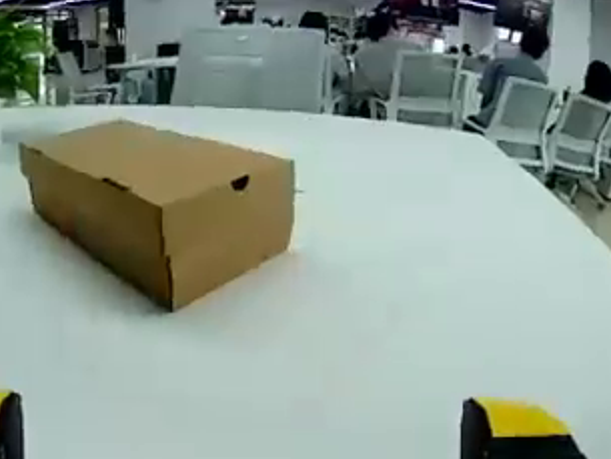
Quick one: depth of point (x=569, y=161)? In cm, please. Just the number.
243.4
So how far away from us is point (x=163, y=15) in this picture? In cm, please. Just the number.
465.1
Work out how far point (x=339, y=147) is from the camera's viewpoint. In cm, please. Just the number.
80.2
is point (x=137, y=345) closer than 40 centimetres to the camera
Yes
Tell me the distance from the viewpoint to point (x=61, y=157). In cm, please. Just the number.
36.4
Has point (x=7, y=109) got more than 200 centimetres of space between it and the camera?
No
